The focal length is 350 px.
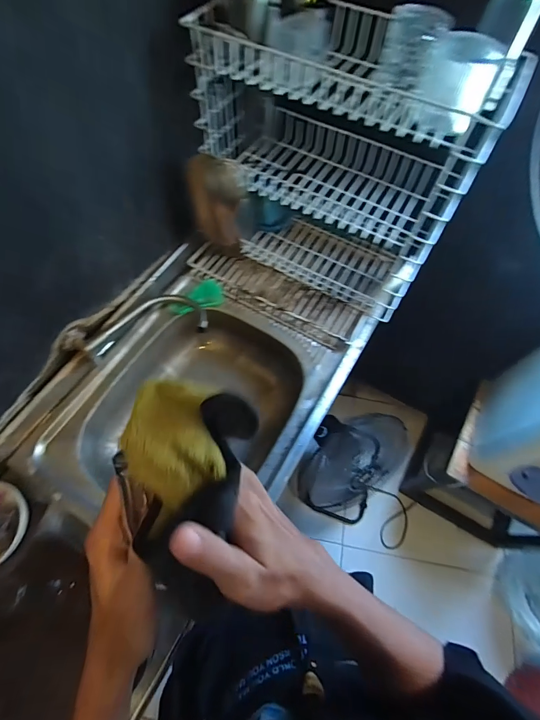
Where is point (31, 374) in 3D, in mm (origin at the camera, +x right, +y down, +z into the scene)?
(-465, 27, 684)

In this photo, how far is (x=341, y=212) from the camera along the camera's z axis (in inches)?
27.82

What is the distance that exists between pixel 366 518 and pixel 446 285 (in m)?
0.914

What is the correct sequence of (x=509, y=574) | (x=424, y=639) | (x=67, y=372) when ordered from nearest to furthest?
1. (x=424, y=639)
2. (x=67, y=372)
3. (x=509, y=574)

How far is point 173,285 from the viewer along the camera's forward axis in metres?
0.876

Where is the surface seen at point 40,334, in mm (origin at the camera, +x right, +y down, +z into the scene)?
(-437, -49, 667)

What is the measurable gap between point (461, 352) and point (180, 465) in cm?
119.0

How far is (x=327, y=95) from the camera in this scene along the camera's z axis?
51.9 centimetres

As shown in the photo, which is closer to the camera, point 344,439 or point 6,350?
point 6,350

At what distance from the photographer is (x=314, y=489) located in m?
1.372

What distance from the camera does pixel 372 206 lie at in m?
0.718

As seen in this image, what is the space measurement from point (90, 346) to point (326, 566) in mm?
625

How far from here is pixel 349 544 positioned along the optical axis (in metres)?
1.332

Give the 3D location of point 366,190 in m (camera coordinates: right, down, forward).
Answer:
(0.206, -0.361, 0.745)

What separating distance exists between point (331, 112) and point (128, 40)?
0.309 metres

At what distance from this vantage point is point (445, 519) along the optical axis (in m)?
1.373

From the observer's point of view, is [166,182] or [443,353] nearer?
[166,182]

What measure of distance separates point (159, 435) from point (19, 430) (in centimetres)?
61.8

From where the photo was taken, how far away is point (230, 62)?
0.537 metres

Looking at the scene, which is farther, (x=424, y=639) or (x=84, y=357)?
(x=84, y=357)

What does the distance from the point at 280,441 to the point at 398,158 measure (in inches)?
25.03

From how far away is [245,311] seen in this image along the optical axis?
853 millimetres

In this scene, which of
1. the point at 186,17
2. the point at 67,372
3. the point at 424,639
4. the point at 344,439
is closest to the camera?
the point at 424,639
